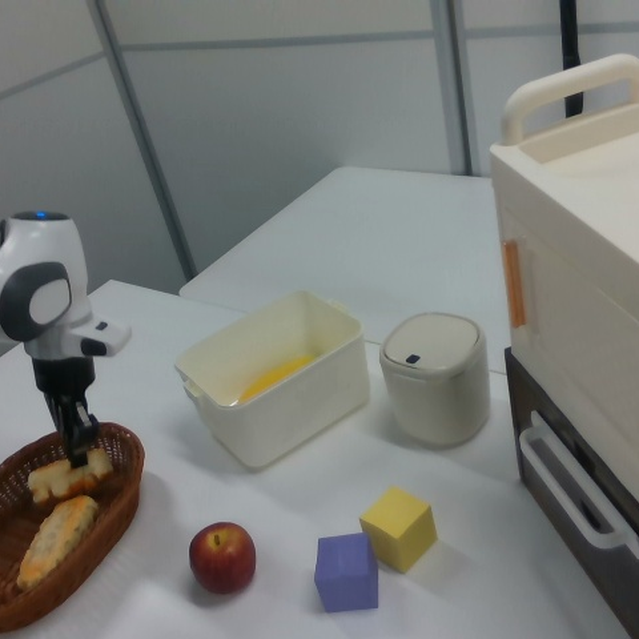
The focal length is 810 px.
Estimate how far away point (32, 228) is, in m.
0.951
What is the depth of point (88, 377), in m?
1.062
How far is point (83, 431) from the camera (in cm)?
104.7
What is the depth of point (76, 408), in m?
1.057
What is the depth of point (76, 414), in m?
1.057
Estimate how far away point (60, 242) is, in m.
0.970
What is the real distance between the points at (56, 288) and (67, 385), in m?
0.158
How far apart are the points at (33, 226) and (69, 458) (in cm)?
34.7
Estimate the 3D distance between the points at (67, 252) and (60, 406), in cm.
21.8
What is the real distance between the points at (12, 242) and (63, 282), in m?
0.072
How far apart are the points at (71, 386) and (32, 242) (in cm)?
20.4
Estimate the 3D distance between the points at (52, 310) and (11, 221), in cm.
12.6
